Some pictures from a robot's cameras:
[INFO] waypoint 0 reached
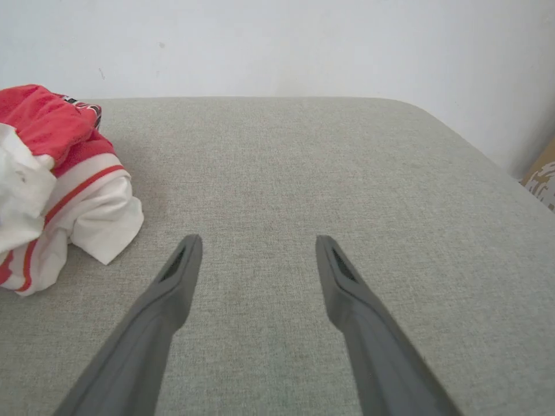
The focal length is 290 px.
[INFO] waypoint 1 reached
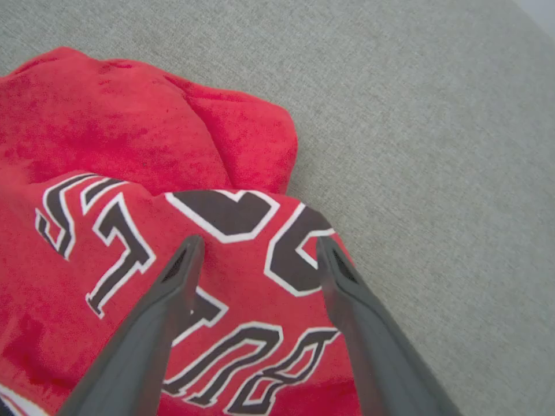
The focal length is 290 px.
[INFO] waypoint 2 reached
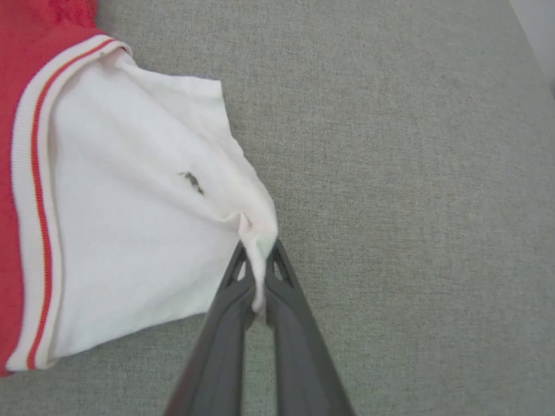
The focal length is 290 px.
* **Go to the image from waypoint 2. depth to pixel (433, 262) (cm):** 16.1
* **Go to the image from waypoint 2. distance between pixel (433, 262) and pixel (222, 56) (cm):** 17.1
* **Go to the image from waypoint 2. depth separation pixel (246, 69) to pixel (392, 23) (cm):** 4.8
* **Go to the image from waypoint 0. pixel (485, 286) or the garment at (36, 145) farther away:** pixel (485, 286)
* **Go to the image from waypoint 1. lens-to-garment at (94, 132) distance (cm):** 13.0
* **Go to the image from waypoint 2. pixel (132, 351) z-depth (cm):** 11.7
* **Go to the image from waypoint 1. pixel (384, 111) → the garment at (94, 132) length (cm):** 17.1
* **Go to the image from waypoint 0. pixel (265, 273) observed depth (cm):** 18.4
